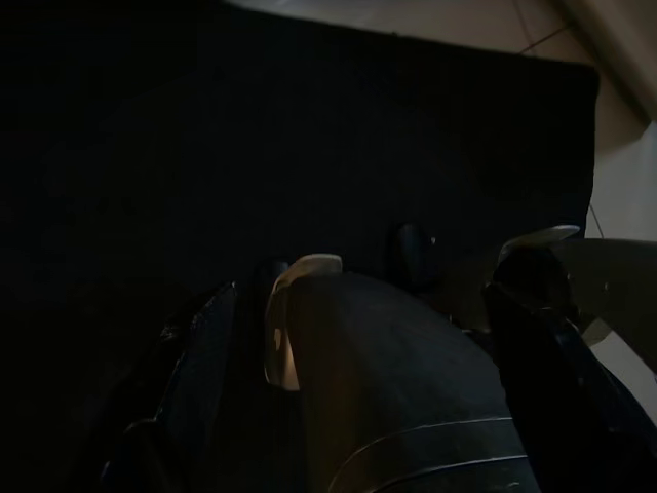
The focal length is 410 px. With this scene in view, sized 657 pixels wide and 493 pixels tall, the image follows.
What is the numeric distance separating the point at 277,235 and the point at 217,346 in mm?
527

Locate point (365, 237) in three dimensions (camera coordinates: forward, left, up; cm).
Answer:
(65.6, -5.3, 1.5)

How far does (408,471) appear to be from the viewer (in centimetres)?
10.9

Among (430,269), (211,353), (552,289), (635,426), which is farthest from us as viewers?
(430,269)

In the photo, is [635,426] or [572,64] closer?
[635,426]

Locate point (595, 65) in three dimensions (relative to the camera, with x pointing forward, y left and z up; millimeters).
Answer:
(812, -520, 360)

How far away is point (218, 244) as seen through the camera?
0.593 m

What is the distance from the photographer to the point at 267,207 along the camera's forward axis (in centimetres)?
61.2

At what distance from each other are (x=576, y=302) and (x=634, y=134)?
0.774 metres

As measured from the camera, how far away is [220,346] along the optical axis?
0.320 ft

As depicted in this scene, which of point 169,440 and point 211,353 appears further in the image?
point 211,353

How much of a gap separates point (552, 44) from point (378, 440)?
0.900m

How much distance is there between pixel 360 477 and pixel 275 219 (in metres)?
0.520

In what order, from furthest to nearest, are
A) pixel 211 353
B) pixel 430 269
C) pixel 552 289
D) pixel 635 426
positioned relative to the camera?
1. pixel 430 269
2. pixel 552 289
3. pixel 211 353
4. pixel 635 426

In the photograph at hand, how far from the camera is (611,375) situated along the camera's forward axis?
0.072 metres

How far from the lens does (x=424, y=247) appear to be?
684 mm

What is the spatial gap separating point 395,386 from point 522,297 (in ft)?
0.184

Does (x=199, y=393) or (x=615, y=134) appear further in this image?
(x=615, y=134)

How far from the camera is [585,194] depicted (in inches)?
32.09

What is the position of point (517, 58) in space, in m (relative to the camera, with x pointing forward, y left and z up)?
(0.768, -0.346, 0.354)

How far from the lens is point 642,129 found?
85.5 centimetres

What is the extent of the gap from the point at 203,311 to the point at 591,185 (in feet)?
3.028

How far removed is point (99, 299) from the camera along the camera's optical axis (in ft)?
1.807
